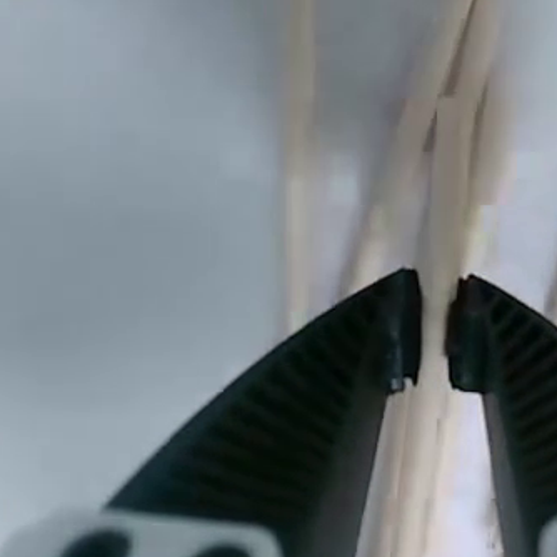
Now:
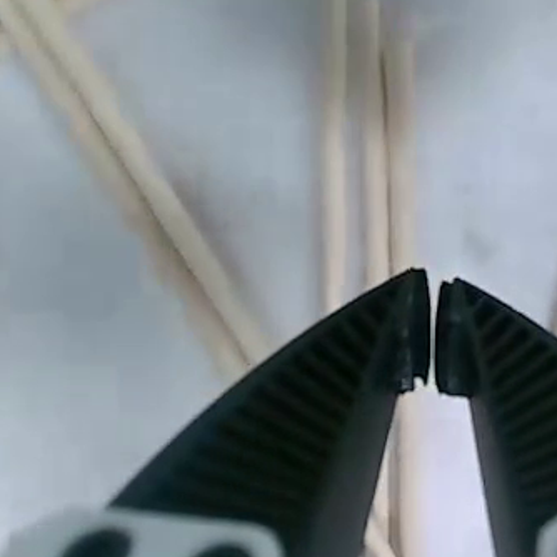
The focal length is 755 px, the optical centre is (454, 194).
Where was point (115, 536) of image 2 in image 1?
on the gripper
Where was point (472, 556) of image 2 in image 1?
out of view
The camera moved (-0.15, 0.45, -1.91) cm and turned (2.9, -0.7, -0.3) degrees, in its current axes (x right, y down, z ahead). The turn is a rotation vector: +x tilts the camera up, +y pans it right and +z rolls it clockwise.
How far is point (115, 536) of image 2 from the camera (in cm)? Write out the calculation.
In image 1: it moves with the camera, so can't triangulate
Estimated depth ≈ 7.6 cm
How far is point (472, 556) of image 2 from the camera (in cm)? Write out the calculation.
In image 1: out of view, so can't triangulate
Estimated depth ≈ 19.3 cm
